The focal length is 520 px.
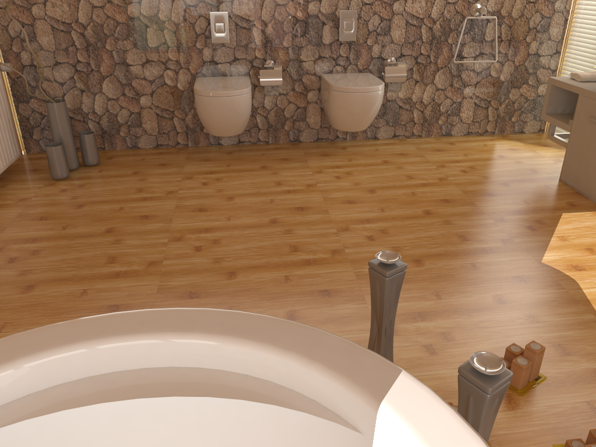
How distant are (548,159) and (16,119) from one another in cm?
370

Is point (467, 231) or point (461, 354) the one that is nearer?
point (461, 354)

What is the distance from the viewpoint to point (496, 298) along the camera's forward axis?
206 centimetres

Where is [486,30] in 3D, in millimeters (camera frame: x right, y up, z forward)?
(1355, 1389, 3715)

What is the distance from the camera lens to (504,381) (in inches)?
39.8

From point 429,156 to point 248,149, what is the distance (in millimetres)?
1302

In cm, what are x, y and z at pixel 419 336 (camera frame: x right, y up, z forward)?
(43, -40, 185)

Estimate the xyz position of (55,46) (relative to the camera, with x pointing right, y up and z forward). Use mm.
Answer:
(-1603, 1172, 3413)

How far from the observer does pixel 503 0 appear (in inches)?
143

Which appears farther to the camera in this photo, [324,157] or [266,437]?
[324,157]

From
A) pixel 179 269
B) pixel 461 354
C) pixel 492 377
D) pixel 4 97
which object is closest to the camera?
pixel 492 377

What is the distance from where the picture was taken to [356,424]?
677 millimetres

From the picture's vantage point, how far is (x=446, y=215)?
2.76m

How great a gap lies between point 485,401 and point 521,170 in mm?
2699

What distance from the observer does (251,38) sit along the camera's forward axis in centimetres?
354

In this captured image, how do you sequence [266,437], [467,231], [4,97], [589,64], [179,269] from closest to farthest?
[266,437] → [179,269] → [467,231] → [4,97] → [589,64]

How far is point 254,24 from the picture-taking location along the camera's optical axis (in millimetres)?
3507

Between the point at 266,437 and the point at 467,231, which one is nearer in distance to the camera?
the point at 266,437

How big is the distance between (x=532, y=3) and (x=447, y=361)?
3.04 m

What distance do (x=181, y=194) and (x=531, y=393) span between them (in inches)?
83.5

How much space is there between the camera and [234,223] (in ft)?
8.80

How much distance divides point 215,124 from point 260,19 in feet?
2.64

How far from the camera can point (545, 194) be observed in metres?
3.01
